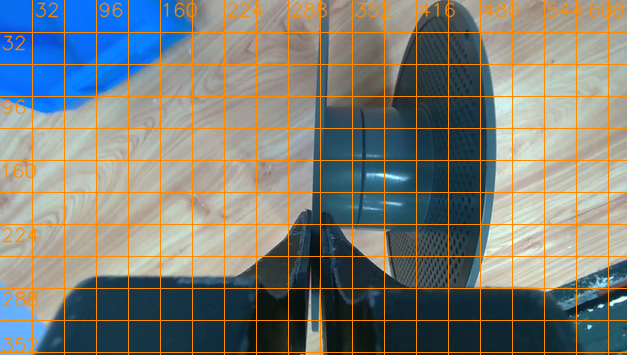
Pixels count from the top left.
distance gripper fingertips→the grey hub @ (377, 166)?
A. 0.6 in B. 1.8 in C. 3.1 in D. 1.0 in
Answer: B. 1.8 in
